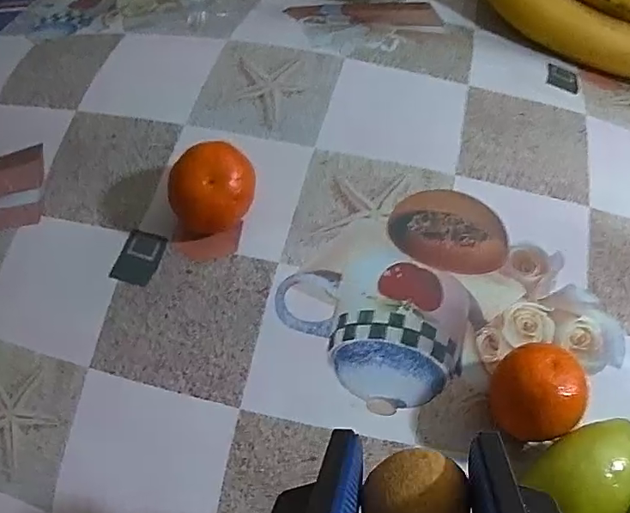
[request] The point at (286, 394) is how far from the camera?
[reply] 19 centimetres
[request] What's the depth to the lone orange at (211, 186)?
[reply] 20 centimetres
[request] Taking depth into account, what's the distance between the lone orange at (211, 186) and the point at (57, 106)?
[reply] 13 centimetres
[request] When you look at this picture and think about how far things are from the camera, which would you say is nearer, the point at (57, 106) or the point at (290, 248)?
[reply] the point at (290, 248)
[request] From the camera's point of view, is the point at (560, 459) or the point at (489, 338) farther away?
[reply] the point at (489, 338)
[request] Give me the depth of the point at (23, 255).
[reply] 22 centimetres
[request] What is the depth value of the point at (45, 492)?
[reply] 17 centimetres
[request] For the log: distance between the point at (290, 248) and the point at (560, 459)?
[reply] 13 centimetres
